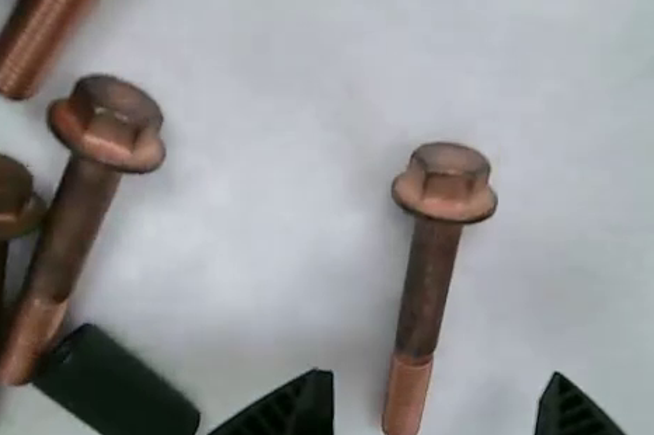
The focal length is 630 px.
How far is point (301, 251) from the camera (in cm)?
14.2
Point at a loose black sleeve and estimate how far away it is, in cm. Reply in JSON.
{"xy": [118, 393], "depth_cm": 14.2}
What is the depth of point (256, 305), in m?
0.148
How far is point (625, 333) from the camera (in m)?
0.156
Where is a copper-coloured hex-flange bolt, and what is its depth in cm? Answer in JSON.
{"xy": [427, 275], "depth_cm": 13.4}
